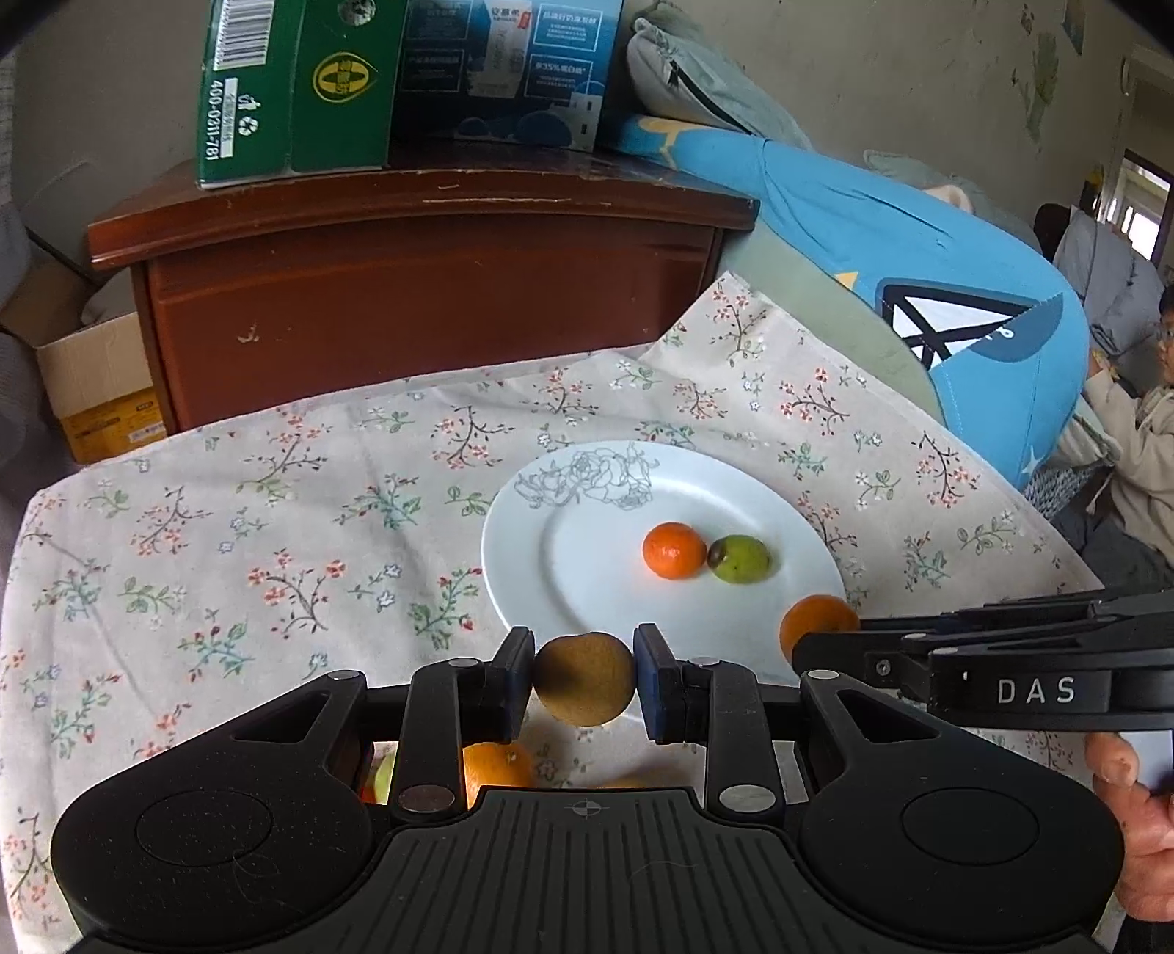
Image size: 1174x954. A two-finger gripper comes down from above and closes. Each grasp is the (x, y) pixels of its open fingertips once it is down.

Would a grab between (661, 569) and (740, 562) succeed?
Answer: No

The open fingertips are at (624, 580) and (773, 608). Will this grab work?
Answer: No

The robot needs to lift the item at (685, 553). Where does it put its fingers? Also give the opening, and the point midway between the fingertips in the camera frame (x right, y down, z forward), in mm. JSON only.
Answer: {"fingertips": [[631, 545], [773, 580]], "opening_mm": 83, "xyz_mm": [63, 31, 297]}

